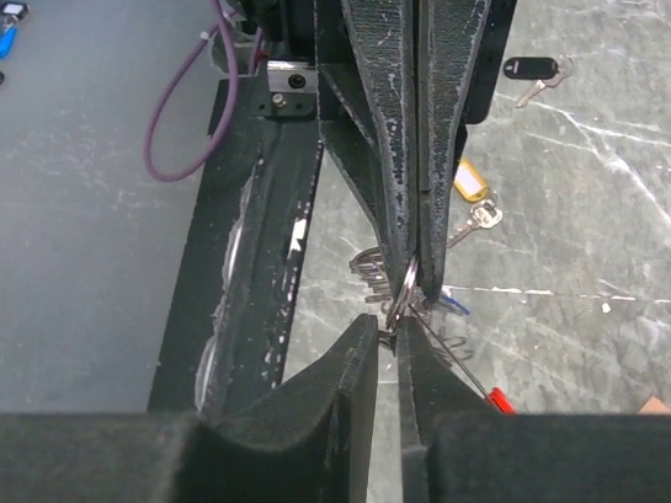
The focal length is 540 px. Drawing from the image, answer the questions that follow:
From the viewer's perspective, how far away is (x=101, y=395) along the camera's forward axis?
50.6 cm

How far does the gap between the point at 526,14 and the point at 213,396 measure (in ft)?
1.468

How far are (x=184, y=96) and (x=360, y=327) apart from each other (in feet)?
1.700

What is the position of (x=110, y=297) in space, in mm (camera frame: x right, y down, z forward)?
(-212, 44, 539)

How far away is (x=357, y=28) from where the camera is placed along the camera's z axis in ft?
0.430

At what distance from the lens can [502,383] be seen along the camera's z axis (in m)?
0.392

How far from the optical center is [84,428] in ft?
0.116

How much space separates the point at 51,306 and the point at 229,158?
228 mm

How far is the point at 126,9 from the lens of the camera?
0.667 m

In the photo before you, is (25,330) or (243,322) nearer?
(243,322)

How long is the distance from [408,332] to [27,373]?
52.6 cm

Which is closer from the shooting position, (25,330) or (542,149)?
(542,149)

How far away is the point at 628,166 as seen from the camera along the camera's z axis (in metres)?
0.409

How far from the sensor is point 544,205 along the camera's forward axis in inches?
16.68

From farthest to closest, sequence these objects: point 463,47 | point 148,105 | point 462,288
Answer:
point 148,105 → point 462,288 → point 463,47

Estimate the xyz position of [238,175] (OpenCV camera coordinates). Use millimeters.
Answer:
(-91, -73, 532)

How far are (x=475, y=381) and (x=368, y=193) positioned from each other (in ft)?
0.912

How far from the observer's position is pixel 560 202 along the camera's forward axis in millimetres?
420

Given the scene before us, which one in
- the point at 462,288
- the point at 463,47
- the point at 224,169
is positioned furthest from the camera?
the point at 224,169

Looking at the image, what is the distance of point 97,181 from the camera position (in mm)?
592

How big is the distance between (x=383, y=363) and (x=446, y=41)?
1.086 feet

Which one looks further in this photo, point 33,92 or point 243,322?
point 33,92

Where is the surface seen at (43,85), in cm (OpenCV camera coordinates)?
(-33.6, -19.3, 67.1)
